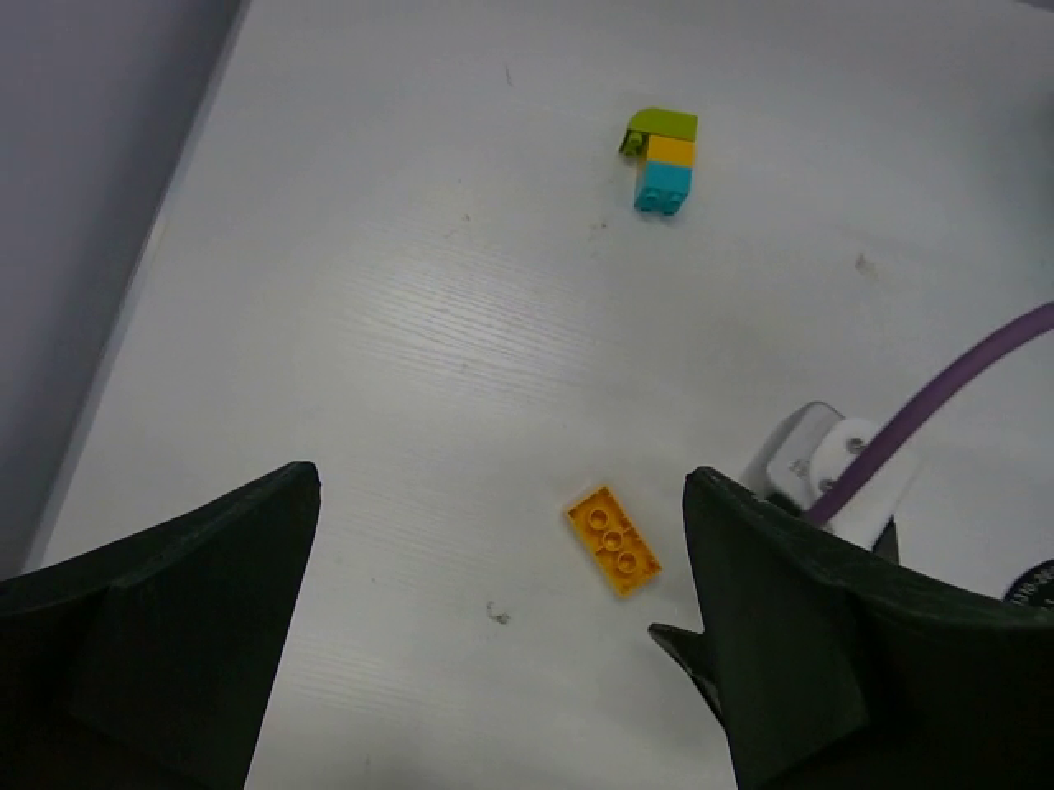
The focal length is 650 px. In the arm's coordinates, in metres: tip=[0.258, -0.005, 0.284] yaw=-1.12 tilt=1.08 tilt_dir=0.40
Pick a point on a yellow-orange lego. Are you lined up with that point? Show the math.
Yellow-orange lego: pixel (605, 530)
Going straight down, the gripper lands at: (470, 512)
Error right in the picture ~ 0.085 m
Error up in the picture ~ -0.011 m
Picture right, in the arm's axes = (cos(yaw), sin(yaw)) = (cos(-1.12), sin(-1.12)) = (0.436, -0.900)
Picture up, in the arm's axes = (-sin(yaw), cos(yaw)) = (0.900, 0.436)
Move = error right * picture right + error up * picture up = 0.085 * (0.436, -0.900) + (-0.011) * (0.900, 0.436) = (0.027, -0.081) m
New position = tip + move = (0.258, -0.005) + (0.027, -0.081) = (0.285, -0.086) m
Length of the move = sqrt(0.027**2 + (-0.081)**2) = 0.085 m
Lined up (within 0.02 m)? 0.085 >= 0.02, so no
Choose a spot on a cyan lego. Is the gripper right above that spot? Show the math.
Cyan lego: pixel (664, 185)
Going straight down, the gripper lands at: (470, 512)
Error right in the picture ~ 0.122 m
Error up in the picture ~ 0.214 m
Picture right, in the arm's axes = (cos(yaw), sin(yaw)) = (cos(-1.12), sin(-1.12)) = (0.436, -0.900)
Picture up, in the arm's axes = (-sin(yaw), cos(yaw)) = (0.900, 0.436)
Move = error right * picture right + error up * picture up = 0.122 * (0.436, -0.900) + 0.214 * (0.900, 0.436) = (0.246, -0.016) m
New position = tip + move = (0.258, -0.005) + (0.246, -0.016) = (0.504, -0.021) m
Length of the move = sqrt(0.246**2 + (-0.016)**2) = 0.247 m
Lined up (within 0.02 m)? 0.247 >= 0.02, so no
